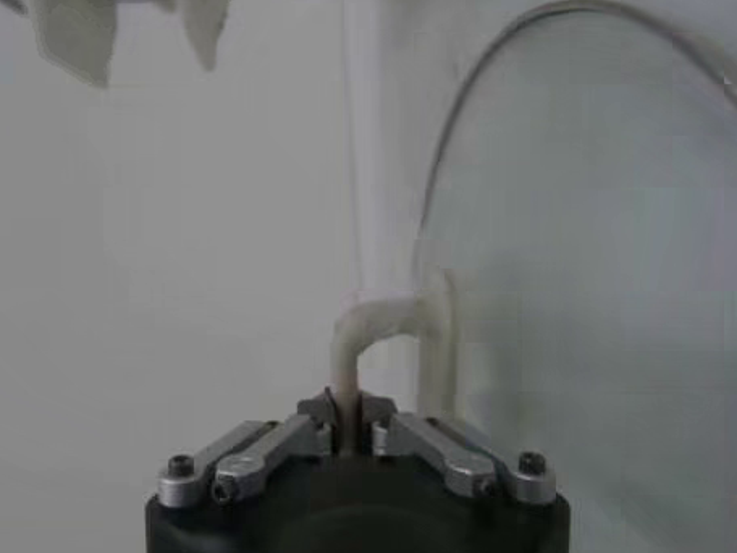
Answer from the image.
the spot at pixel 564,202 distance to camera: 19.7 cm
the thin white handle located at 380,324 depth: 22.9 cm
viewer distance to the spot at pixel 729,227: 13.1 cm
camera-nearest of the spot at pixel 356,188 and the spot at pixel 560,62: the spot at pixel 560,62
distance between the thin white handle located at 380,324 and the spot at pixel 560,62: 11.8 cm
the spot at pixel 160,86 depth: 52.5 cm
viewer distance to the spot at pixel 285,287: 54.8 cm
